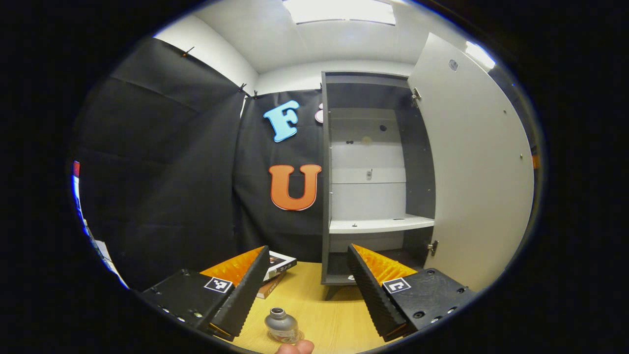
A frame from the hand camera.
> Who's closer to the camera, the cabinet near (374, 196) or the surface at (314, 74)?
Of the cabinet near (374, 196) and the surface at (314, 74), the one in front from the camera's view is the cabinet near (374, 196).
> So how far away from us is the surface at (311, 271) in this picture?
Along the camera's viewing axis, the surface at (311, 271) is 62.5 cm out.
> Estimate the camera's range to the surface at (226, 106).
Measured from the camera, the surface at (226, 106) is 81.8 cm away.
